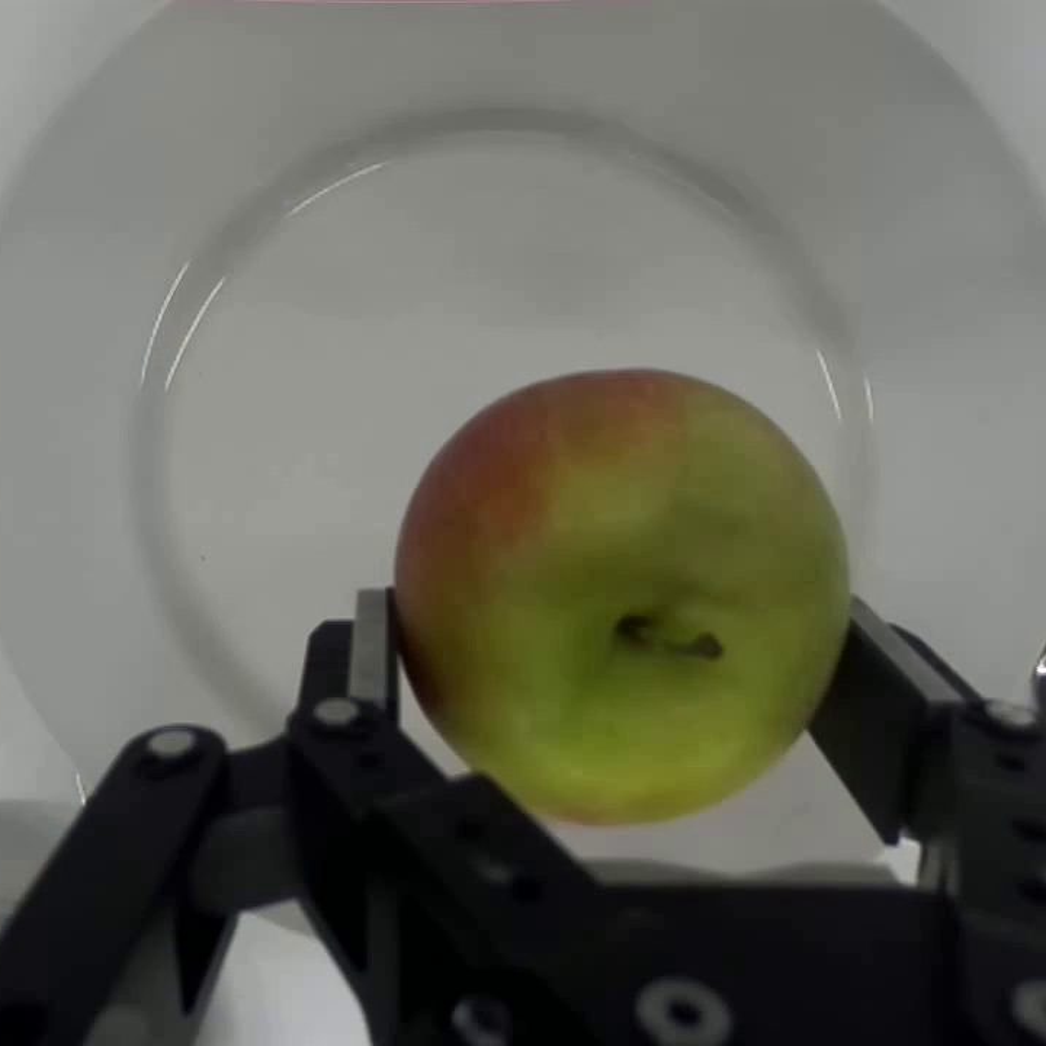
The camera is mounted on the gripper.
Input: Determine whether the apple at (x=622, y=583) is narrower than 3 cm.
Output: No
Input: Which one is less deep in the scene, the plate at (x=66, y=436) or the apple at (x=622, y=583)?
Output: apple
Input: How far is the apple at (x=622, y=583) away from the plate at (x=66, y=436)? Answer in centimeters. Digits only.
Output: 16.2
